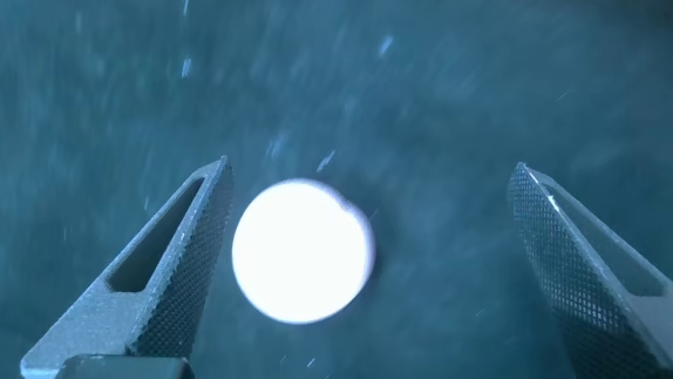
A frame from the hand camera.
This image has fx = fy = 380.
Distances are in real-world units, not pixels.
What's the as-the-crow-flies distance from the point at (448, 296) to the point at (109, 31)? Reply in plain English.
Straight line: 25.7 centimetres.
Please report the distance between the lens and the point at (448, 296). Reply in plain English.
Around 20.9 centimetres.
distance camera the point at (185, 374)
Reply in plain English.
I'd estimate 6.2 centimetres.
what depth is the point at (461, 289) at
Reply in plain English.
That's 20.8 centimetres.
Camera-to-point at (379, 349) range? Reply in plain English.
About 21.5 centimetres.
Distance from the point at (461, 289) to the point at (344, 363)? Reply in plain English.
Roughly 7.9 centimetres in a straight line.
